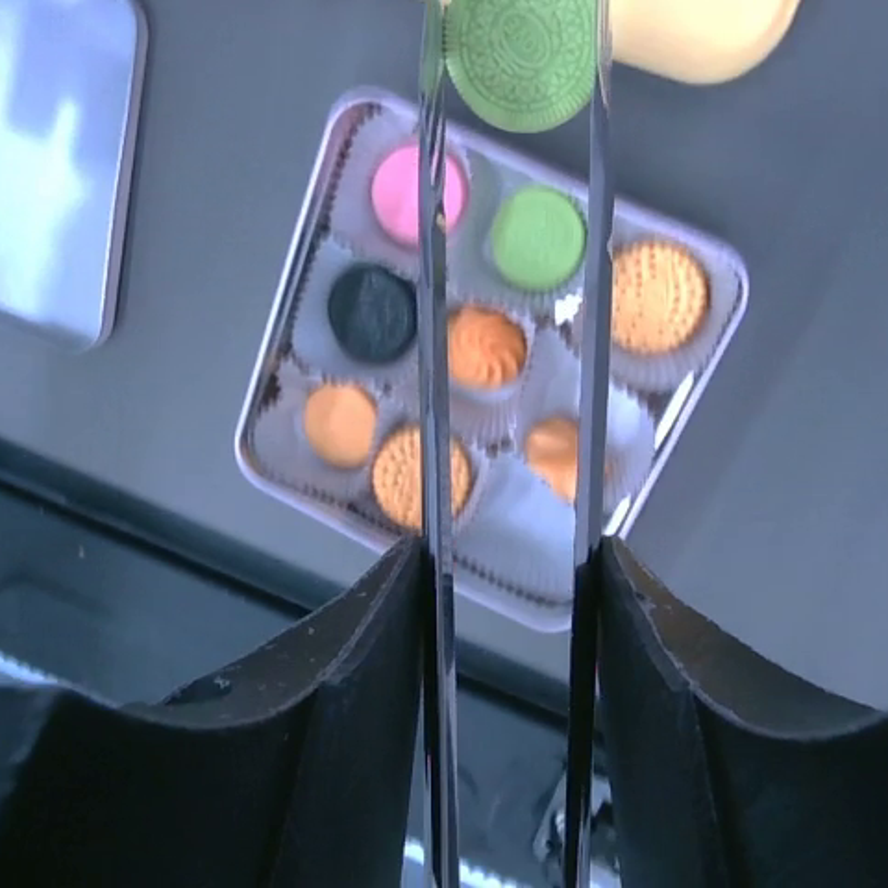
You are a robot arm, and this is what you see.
Estimate the brown swirl near x=487, y=343's real width, not how big it looks in the image.
A: 3.6 cm B: 1.7 cm C: 0.4 cm D: 0.8 cm
A
The green disc near x=520, y=56 and the brown swirl near x=487, y=343: which one is nearer to the camera?
A: the green disc B: the brown swirl
A
